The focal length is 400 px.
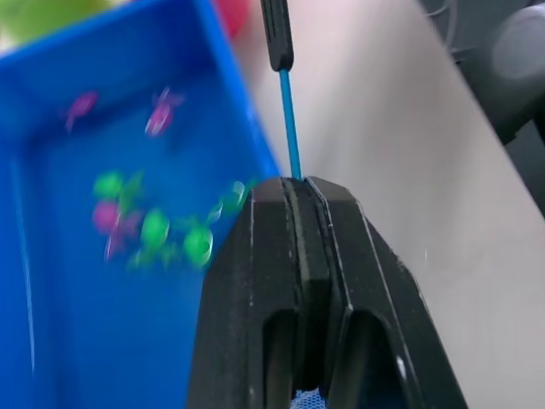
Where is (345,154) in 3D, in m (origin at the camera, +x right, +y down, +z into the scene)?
(0.050, -0.035, 0.275)

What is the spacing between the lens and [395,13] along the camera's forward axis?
33.5 centimetres

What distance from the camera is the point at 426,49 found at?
31.3 centimetres

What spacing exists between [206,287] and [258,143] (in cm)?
14.4

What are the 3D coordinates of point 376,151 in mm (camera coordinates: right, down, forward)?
(72, -37, 275)

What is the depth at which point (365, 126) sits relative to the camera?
28.6 cm

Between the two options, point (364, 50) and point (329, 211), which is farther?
point (364, 50)

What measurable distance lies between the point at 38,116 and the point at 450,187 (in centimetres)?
29.4

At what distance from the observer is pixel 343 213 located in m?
0.071

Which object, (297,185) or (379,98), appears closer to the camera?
(297,185)

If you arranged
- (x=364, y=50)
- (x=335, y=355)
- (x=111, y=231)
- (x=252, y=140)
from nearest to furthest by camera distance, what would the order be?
(x=335, y=355) < (x=252, y=140) < (x=111, y=231) < (x=364, y=50)

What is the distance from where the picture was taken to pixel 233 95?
0.713 ft

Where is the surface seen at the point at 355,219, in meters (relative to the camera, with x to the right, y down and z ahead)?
(0.015, 0.003, 0.070)

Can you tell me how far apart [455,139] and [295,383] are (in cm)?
25.2

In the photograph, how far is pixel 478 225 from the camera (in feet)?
0.788

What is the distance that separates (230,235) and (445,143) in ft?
0.795

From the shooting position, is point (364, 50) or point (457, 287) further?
point (364, 50)

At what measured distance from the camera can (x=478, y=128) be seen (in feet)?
0.896

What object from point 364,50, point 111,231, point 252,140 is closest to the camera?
point 252,140

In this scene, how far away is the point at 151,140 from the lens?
0.279 meters

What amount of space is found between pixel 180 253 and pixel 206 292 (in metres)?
0.180

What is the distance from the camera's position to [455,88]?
29.2cm

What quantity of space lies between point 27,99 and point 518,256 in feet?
1.108
